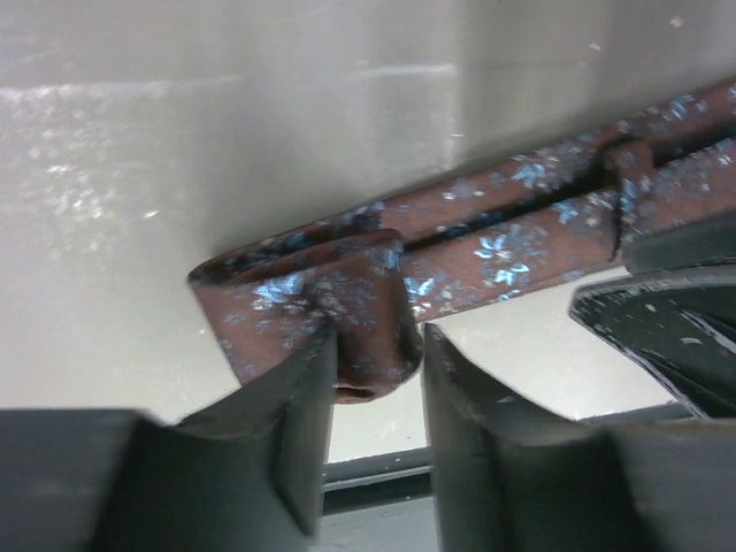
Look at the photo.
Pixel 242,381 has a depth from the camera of 16.3 cm.
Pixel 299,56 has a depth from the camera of 14.2 cm.
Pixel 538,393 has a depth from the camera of 23.5 cm.
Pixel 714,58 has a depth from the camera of 16.4 cm.
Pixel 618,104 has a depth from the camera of 16.6 cm.
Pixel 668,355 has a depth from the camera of 12.7 cm.
